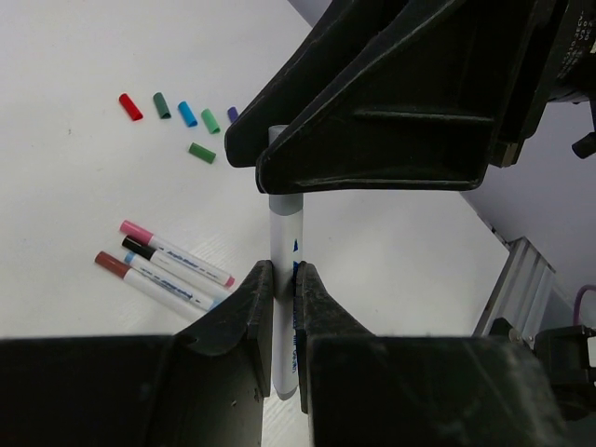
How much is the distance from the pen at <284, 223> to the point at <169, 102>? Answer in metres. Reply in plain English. The segment joining the pen at <284, 223> and the point at <169, 102> has a length of 0.365 m.
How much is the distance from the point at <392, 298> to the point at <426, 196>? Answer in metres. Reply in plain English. The segment joining the point at <392, 298> and the point at <426, 196> has a length of 0.204 m.
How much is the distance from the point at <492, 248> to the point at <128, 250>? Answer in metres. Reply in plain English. The segment joining the point at <492, 248> and the point at <128, 250> has a length of 0.562 m.
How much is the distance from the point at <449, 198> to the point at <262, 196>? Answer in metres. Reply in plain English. The segment joining the point at <449, 198> and the point at <262, 196> has a length of 0.348 m.
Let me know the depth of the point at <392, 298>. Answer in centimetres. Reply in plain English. The estimated depth of the point at <392, 298> from the camera is 47.3 cm.
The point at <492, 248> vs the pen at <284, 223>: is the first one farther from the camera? yes
